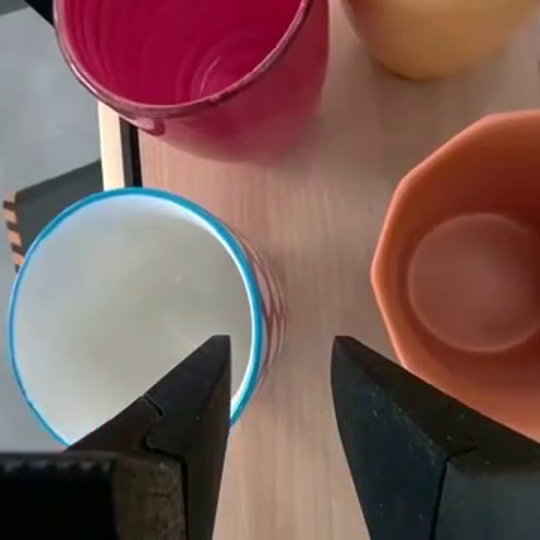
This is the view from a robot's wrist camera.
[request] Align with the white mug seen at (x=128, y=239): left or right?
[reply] From what I can see, left.
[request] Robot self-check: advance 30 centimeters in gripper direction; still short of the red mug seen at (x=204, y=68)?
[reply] No.
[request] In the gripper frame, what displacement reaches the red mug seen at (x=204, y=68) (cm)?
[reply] Move the gripper 2.8 centimeters to the left, 6.8 centimeters up and 14.5 centimeters forward.
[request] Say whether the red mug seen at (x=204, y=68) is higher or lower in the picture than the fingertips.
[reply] In the picture, the red mug seen at (x=204, y=68) appears higher than the fingertips.
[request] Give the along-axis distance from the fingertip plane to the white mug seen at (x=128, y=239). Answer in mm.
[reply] I'd say 41 millimeters.
